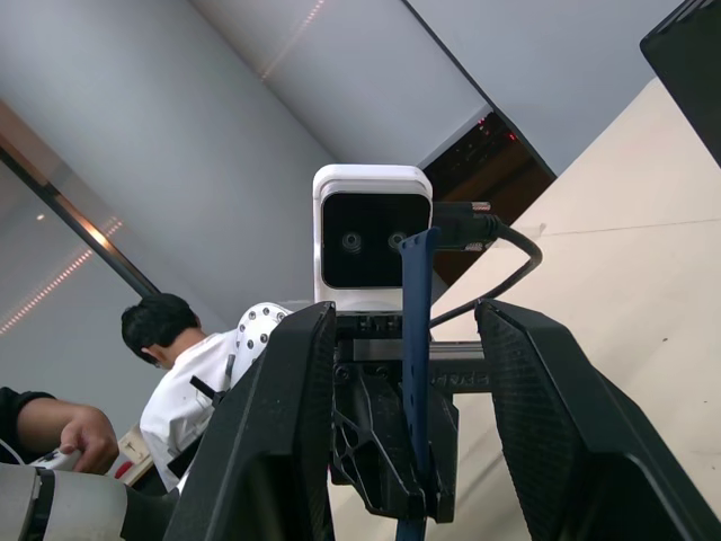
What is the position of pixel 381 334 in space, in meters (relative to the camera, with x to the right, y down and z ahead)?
(0.008, 0.026, 0.170)

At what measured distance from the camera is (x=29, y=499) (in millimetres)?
249

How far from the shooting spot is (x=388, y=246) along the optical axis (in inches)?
6.88

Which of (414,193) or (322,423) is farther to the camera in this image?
(414,193)

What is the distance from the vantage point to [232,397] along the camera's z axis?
0.215 ft

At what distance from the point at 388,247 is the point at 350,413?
6.5cm

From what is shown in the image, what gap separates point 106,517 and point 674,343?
0.374m

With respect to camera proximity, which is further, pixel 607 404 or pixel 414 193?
pixel 414 193

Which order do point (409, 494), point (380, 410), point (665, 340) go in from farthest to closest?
point (665, 340) → point (380, 410) → point (409, 494)

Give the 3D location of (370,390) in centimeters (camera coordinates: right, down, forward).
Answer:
(0.3, 4.0, 14.4)

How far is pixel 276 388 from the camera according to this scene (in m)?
0.065

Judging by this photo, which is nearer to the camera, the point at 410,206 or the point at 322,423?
the point at 322,423

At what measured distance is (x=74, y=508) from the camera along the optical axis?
265 mm

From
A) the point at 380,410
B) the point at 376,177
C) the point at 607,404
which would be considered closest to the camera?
the point at 607,404

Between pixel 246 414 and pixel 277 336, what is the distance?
0.056 ft

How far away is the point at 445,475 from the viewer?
10.3 cm

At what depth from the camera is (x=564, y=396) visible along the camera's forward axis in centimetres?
6.3

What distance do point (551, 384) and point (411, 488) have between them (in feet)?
0.155

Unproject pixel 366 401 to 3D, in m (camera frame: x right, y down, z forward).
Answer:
(0.002, 0.042, 0.137)

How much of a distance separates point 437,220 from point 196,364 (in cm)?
98.6

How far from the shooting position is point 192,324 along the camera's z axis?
1260 mm

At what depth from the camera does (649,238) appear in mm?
388

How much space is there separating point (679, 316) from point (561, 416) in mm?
290
